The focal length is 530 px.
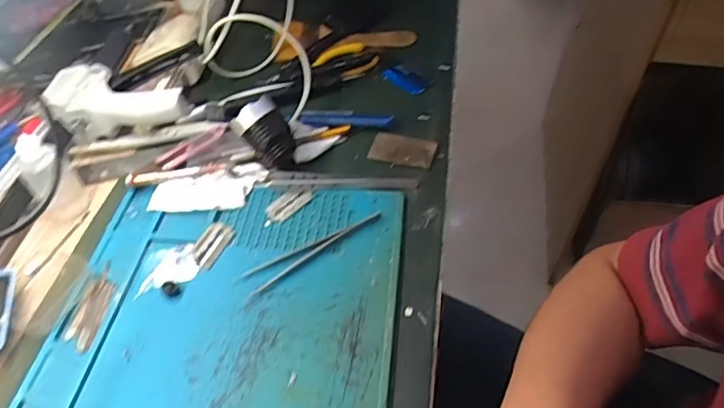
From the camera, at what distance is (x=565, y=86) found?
63.17 inches

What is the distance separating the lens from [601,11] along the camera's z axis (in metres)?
1.40

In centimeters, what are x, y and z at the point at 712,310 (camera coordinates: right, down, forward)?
(21.9, 6.7, 33.2)

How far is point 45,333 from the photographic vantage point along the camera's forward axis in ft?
1.27

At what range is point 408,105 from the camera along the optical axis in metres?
0.55

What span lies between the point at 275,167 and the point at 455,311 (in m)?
0.34

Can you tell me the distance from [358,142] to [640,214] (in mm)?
919

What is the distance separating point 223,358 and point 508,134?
1.64 meters

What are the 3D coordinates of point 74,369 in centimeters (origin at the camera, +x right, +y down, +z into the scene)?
(-19.7, 11.4, 36.5)

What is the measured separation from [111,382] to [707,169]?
142.4cm

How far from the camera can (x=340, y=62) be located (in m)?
0.58

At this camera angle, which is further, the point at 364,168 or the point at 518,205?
the point at 518,205

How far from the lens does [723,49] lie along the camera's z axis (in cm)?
75.9

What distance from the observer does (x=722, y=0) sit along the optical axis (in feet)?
2.28

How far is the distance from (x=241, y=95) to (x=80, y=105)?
5.86 inches

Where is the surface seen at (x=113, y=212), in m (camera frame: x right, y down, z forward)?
(-0.217, 0.008, 0.464)

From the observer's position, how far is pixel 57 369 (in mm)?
367

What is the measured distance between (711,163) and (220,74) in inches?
49.58

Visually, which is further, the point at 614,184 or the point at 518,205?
the point at 518,205

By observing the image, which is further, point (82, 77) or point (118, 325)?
point (82, 77)

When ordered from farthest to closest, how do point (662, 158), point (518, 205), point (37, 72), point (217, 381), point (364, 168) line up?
point (518, 205) → point (662, 158) → point (37, 72) → point (364, 168) → point (217, 381)

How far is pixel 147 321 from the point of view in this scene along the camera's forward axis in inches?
15.51

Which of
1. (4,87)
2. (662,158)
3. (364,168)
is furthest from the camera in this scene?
(662,158)
